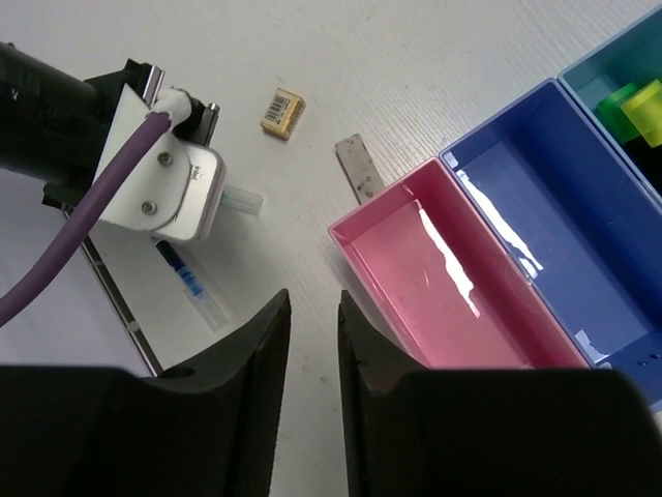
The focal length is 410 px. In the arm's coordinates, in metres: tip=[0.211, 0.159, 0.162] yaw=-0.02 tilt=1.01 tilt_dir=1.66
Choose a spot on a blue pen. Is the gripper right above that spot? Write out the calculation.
Blue pen: pixel (201, 299)
Spot straight below the gripper: (359, 301)
Offset right in the picture ≈ -0.125 m
Offset up in the picture ≈ 0.000 m
Picture right, in the arm's axes = (cos(yaw), sin(yaw)) = (cos(-0.02), sin(-0.02)) = (1.000, -0.020)
Picture up, in the arm's axes = (-sin(yaw), cos(yaw)) = (0.020, 1.000)
Move = offset right × picture right + offset up × picture up = -0.125 × (1.000, -0.020) + 0.000 × (0.020, 1.000) = (-0.125, 0.003) m
Target = tip + move = (0.211, 0.159) + (-0.125, 0.003) = (0.086, 0.162) m
Length of the move = √((-0.125)² + 0.003²) = 0.125 m
Lined up (within 0.02 m)? 0.125 ≥ 0.02, so no
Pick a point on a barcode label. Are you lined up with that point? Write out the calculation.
Barcode label: pixel (279, 106)
Spot straight below the gripper: (359, 301)
Offset right in the picture ≈ -0.058 m
Offset up in the picture ≈ 0.147 m
Picture right, in the arm's axes = (cos(yaw), sin(yaw)) = (cos(-0.02), sin(-0.02)) = (1.000, -0.020)
Picture up, in the arm's axes = (-sin(yaw), cos(yaw)) = (0.020, 1.000)
Move = offset right × picture right + offset up × picture up = -0.058 × (1.000, -0.020) + 0.147 × (0.020, 1.000) = (-0.055, 0.148) m
Target = tip + move = (0.211, 0.159) + (-0.055, 0.148) = (0.156, 0.307) m
Length of the move = √((-0.055)² + 0.148²) = 0.158 m
Lined up (within 0.02 m)? 0.158 ≥ 0.02, so no
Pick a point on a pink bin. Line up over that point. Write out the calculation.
Pink bin: pixel (460, 308)
Spot straight below the gripper: (359, 301)
Offset right in the picture ≈ 0.071 m
Offset up in the picture ≈ -0.005 m
Picture right, in the arm's axes = (cos(yaw), sin(yaw)) = (cos(-0.02), sin(-0.02)) = (1.000, -0.020)
Picture up, in the arm's axes = (-sin(yaw), cos(yaw)) = (0.020, 1.000)
Move = offset right × picture right + offset up × picture up = 0.071 × (1.000, -0.020) + (-0.005) × (0.020, 1.000) = (0.071, -0.006) m
Target = tip + move = (0.211, 0.159) + (0.071, -0.006) = (0.282, 0.153) m
Length of the move = √(0.071² + (-0.006)²) = 0.071 m
Already lined up (within 0.02 m)? 0.071 ≥ 0.02, so no
